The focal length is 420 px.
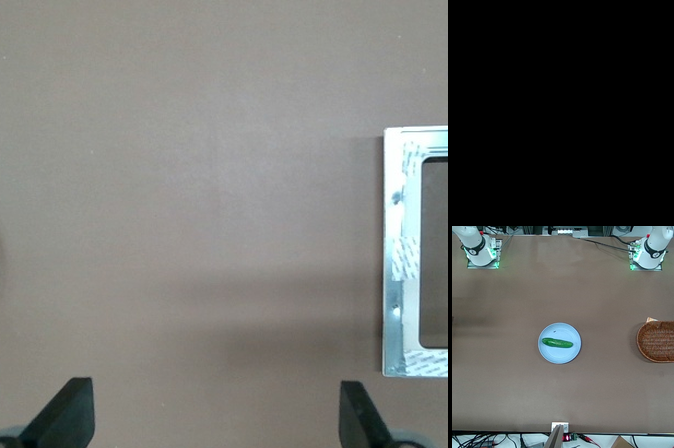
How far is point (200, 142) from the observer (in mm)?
529

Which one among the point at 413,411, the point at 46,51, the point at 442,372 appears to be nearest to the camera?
the point at 442,372

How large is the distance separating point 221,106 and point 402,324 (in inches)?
13.42

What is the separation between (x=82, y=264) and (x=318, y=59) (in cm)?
39.2

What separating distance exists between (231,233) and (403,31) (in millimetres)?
320

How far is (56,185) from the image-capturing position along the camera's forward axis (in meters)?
0.555

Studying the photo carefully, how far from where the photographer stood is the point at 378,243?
20.10 inches

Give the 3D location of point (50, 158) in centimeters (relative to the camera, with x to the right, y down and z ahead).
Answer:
(-22.0, -8.4, 55.3)

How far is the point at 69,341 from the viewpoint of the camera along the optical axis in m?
0.563

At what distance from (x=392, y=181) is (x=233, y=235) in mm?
201

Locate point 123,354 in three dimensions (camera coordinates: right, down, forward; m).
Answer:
(-0.130, 0.171, 0.555)

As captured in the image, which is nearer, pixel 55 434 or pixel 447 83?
pixel 55 434

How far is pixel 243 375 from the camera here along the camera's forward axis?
0.537 m

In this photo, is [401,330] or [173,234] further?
[173,234]

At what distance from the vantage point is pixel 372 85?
0.502m

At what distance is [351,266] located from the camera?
0.515 m

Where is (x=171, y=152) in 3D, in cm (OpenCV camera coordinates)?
(-6.5, -8.9, 53.4)

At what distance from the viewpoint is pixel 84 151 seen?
0.548 m

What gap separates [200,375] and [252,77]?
1.253ft

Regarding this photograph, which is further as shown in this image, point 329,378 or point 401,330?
point 329,378

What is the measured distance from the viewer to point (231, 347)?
21.16 inches

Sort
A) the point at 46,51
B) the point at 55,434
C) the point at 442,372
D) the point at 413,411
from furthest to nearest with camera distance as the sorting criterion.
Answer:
the point at 46,51, the point at 413,411, the point at 442,372, the point at 55,434

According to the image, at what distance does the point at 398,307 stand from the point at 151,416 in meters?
0.347
